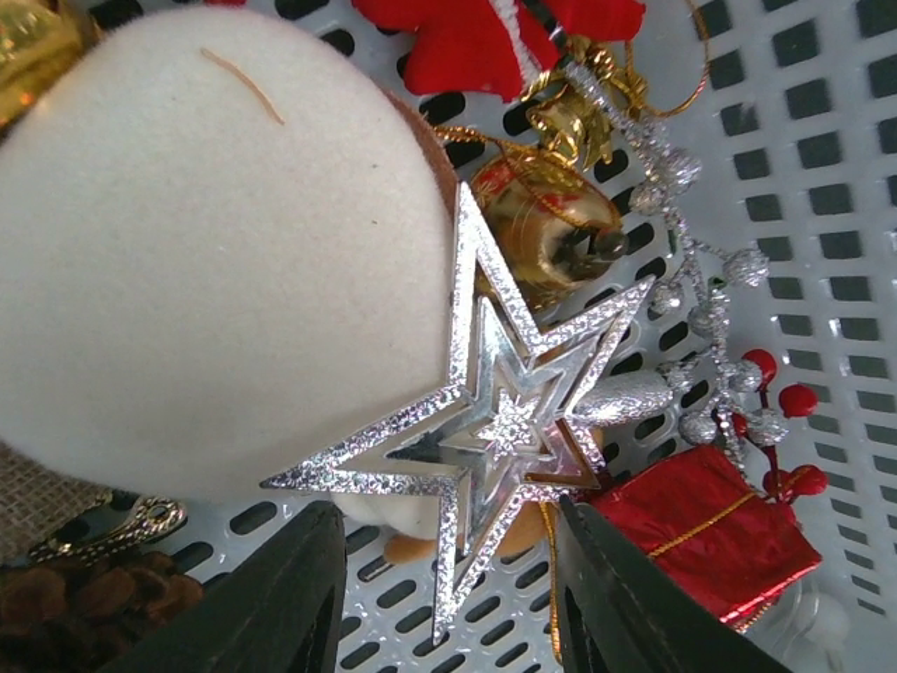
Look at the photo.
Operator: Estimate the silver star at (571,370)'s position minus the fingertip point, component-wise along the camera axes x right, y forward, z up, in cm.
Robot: (2.4, 1.8, 2.7)
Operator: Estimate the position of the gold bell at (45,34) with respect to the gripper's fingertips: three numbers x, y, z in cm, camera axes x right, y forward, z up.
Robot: (-5.0, -3.0, 7.0)
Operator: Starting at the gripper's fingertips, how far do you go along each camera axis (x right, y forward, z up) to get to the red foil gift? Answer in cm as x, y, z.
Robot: (5.8, 1.7, -1.0)
